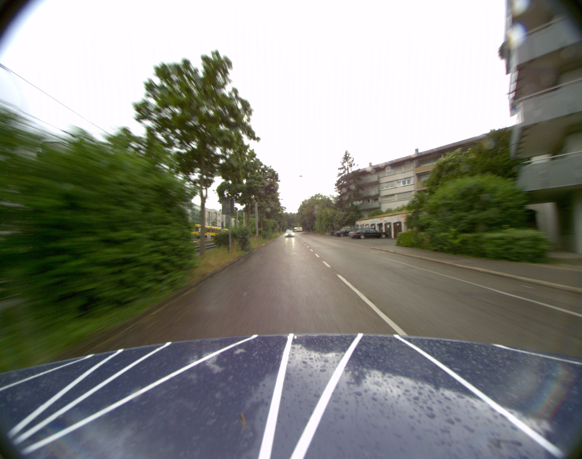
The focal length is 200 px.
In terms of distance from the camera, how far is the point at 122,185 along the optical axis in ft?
12.4

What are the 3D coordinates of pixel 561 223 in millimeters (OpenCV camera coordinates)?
(14330, -437, 10869)

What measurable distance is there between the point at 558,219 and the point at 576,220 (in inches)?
130

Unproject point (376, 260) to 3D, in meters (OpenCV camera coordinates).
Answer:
(4.42, 1.50, 10.69)

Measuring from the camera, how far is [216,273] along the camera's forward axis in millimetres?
7506

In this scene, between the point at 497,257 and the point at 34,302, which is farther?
the point at 497,257

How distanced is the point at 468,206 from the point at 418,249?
13.3 feet

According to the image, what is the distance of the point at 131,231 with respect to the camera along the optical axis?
12.1ft

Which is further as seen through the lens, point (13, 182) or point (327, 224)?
point (327, 224)

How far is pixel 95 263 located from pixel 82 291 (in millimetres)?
535

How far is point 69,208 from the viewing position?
277cm

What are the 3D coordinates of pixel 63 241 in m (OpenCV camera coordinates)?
(-3.24, 0.13, 2.90)

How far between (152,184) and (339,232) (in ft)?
115

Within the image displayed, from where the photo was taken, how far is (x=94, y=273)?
310 cm

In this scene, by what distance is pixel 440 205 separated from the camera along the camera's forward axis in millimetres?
11086

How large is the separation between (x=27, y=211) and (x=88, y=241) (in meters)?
0.74

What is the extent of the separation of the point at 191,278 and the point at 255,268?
3170 mm

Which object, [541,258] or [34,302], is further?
[541,258]

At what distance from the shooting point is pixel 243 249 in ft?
44.4

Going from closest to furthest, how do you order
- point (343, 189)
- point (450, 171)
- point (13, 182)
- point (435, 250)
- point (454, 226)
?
point (13, 182)
point (454, 226)
point (435, 250)
point (450, 171)
point (343, 189)

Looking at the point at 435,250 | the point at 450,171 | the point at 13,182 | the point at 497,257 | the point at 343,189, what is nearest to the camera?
the point at 13,182

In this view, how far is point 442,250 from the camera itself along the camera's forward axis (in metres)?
10.9

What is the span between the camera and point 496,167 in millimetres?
17913
